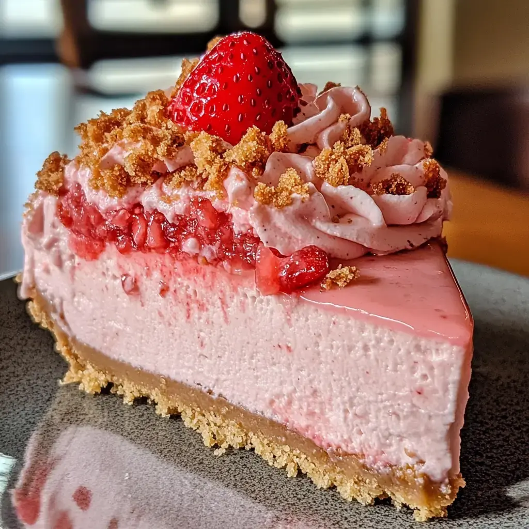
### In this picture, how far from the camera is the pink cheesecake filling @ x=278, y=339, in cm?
21.7 cm

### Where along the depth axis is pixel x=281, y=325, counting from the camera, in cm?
21.5 cm

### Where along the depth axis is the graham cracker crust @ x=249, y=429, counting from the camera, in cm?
23.2 cm

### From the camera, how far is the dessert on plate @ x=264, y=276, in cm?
21.2 cm

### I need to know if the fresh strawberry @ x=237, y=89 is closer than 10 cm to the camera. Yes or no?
No

